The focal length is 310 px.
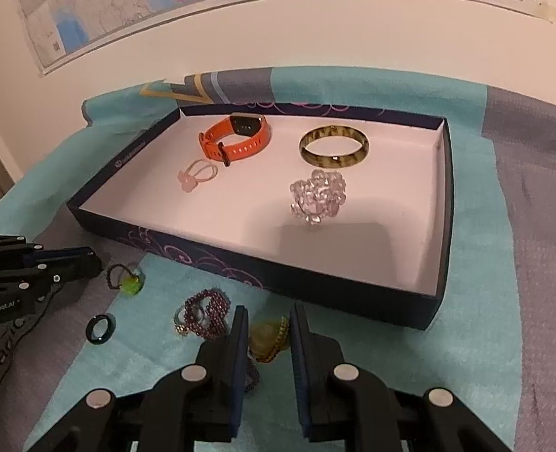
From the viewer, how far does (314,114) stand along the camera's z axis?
0.949ft

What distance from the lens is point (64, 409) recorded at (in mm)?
133

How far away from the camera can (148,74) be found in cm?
44.5

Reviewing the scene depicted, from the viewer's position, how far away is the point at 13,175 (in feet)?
3.412

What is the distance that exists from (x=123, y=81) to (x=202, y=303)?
1.607 feet

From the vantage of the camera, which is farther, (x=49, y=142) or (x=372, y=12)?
(x=49, y=142)

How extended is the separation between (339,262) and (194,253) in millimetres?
89

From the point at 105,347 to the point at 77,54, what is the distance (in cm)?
60.5

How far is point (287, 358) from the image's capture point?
14.8cm

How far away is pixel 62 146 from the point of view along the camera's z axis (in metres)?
0.462

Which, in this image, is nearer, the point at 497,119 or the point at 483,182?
the point at 483,182

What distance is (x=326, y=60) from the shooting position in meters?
0.331

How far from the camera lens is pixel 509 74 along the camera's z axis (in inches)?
9.42

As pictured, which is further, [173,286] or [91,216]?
[91,216]

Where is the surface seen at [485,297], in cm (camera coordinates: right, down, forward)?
(12.1, 4.0, 14.7)

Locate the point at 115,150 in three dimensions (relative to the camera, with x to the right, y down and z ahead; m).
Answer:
(-0.217, -0.104, 0.370)

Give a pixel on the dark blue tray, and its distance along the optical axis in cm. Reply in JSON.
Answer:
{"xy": [173, 246], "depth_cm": 18.9}

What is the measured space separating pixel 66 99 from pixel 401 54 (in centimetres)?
71.4
